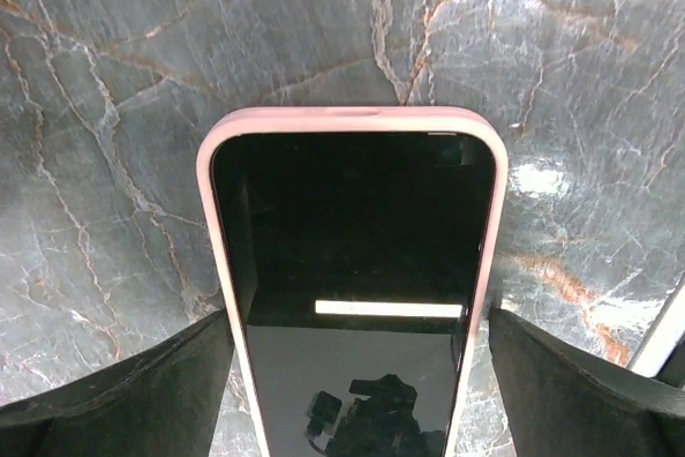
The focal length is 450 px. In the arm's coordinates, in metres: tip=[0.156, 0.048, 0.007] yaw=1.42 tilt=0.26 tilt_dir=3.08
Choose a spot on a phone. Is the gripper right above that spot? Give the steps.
Phone: at (352, 217)
Going straight down, the gripper lands at: (361, 316)
Gap right in the picture: about -0.002 m
Gap up in the picture: about 0.043 m
Picture right, in the arm's axes = (cos(yaw), sin(yaw)) = (cos(1.42), sin(1.42)) = (0.150, 0.989)
Picture up, in the arm's axes = (-sin(yaw), cos(yaw)) = (-0.989, 0.150)
Move = gap right * picture right + gap up * picture up = -0.002 * (0.150, 0.989) + 0.043 * (-0.989, 0.150) = (-0.043, 0.004) m
Target = tip + move = (0.156, 0.048) + (-0.043, 0.004) = (0.113, 0.052) m
Length of the move = sqrt((-0.043)^2 + 0.004^2) = 0.043 m
Lined up (within 0.02 m)? 0.043 >= 0.02, so no
